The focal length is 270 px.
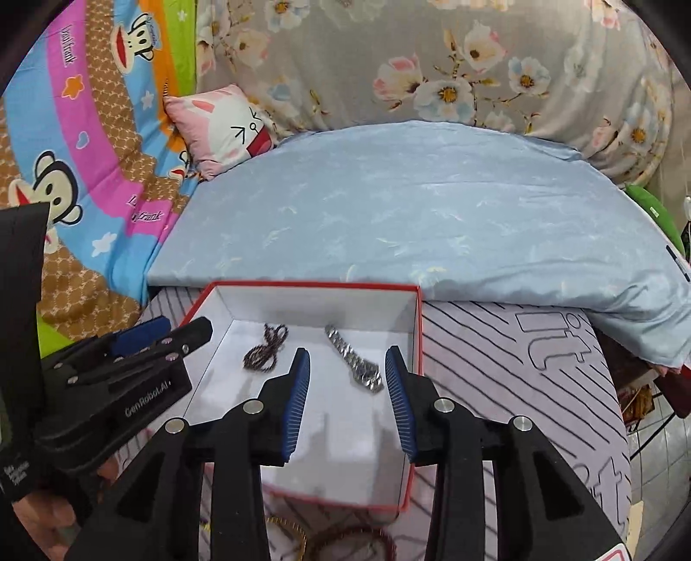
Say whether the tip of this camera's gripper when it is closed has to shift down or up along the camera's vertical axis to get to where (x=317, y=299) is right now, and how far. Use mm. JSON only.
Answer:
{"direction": "up", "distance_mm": 28}

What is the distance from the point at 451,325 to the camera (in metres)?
0.27

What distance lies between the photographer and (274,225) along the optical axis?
41.5 centimetres

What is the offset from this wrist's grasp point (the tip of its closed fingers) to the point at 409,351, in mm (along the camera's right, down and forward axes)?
(61, 24, 129)

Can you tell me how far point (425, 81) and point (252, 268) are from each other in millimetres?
862

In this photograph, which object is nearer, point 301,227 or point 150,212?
point 301,227

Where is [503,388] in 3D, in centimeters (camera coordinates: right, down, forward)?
(14.6, 9.1, 20.7)

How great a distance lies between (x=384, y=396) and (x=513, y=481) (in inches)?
7.25

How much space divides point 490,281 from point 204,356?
332 mm

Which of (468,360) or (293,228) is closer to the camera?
(468,360)

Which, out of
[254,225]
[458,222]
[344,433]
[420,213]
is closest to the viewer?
[344,433]

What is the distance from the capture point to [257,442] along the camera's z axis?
0.07m

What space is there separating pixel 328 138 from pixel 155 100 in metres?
0.60

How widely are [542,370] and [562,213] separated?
35.1 centimetres

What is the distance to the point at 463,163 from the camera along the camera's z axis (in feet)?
1.84

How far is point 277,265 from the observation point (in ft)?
1.09

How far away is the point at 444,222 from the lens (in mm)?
363

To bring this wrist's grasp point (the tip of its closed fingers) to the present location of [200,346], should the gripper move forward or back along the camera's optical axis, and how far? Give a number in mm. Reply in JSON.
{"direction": "forward", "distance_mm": 25}

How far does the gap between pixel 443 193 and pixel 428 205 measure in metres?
0.06

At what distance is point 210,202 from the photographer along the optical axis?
1.808 ft

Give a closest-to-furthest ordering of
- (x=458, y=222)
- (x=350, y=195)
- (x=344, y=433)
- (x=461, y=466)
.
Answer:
(x=461, y=466) < (x=344, y=433) < (x=458, y=222) < (x=350, y=195)

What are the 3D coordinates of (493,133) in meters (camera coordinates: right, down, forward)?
(0.510, -0.545, 0.713)

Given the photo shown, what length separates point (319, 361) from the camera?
0.26 meters

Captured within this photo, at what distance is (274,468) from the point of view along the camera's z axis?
0.602 ft

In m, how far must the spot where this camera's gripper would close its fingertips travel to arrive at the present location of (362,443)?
0.11

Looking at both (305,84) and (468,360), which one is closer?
(468,360)

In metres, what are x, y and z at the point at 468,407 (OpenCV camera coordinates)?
(0.107, 0.102, 0.201)
